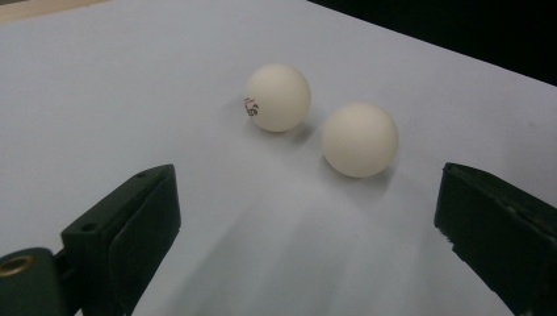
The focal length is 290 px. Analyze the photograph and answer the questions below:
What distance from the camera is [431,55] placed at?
27.9 centimetres

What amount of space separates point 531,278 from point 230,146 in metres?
0.141

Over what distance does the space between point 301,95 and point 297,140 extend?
0.030 metres

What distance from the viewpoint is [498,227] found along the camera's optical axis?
0.202 ft

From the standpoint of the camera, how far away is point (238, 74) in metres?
0.222

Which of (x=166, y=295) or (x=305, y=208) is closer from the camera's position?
(x=166, y=295)

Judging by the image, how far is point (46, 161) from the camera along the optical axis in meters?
0.148

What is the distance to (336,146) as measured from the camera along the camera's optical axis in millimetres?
143

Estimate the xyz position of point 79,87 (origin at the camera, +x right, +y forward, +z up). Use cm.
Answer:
(-13.5, 19.1, 4.8)

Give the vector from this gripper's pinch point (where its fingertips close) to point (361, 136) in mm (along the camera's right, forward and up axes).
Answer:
(30, 23, 18)

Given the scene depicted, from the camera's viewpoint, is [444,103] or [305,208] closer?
[305,208]

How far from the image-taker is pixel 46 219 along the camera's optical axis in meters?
0.127

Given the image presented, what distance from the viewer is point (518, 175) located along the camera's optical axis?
0.175 metres

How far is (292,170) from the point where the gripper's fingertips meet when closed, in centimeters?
4.7

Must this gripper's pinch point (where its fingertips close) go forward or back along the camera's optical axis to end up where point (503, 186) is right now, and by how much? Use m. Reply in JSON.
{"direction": "back", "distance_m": 0.046}

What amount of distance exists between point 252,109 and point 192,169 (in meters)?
0.046

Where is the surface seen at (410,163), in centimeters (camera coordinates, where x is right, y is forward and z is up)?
(8.1, 17.4, -0.3)

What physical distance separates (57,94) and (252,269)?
172 mm

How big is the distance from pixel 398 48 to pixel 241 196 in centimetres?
23.6

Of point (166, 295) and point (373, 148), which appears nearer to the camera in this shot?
point (166, 295)

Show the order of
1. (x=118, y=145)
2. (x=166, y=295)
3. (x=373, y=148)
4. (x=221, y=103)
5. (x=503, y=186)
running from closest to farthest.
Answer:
1. (x=503, y=186)
2. (x=166, y=295)
3. (x=373, y=148)
4. (x=118, y=145)
5. (x=221, y=103)

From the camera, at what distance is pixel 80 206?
133 millimetres

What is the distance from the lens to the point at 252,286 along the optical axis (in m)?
0.116

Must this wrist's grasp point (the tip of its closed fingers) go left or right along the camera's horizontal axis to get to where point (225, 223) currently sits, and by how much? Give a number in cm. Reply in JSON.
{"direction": "left", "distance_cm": 3.5}

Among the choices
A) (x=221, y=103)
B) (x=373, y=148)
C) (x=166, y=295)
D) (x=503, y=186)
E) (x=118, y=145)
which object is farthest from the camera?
(x=221, y=103)

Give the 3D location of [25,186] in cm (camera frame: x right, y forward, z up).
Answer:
(-12.2, 13.7, -1.4)

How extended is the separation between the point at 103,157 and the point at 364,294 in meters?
0.147
